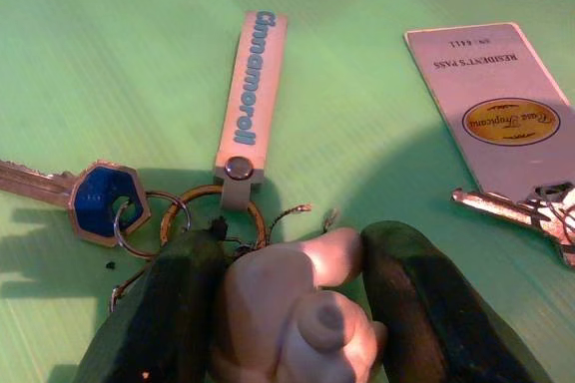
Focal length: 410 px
In this image, the depth of the cream strap located at (x=241, y=156) is roughly 0.12 meters.
In this image, the depth of the pale rubbery charm located at (x=289, y=335) is roughly 0.08 meters.
In this image, the depth of the blue-headed key located at (x=92, y=194) is roughly 0.11 meters.
